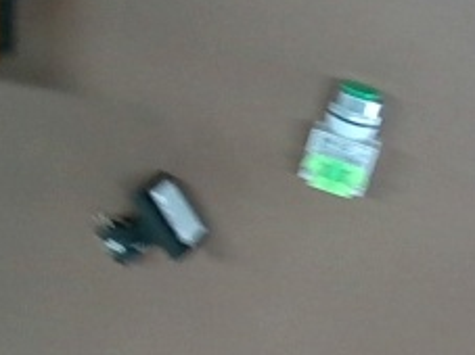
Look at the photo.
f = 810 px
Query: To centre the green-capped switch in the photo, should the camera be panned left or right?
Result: right
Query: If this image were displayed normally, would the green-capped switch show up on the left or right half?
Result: right
